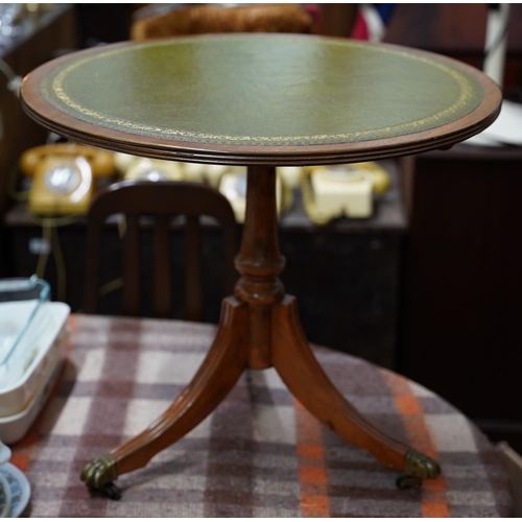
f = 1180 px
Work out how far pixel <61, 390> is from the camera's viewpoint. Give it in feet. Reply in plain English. Roughly 4.9 feet.
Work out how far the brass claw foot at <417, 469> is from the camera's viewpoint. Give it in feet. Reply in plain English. Roughly 4.4 feet.
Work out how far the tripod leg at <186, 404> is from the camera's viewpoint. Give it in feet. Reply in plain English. Roughly 4.6 feet.
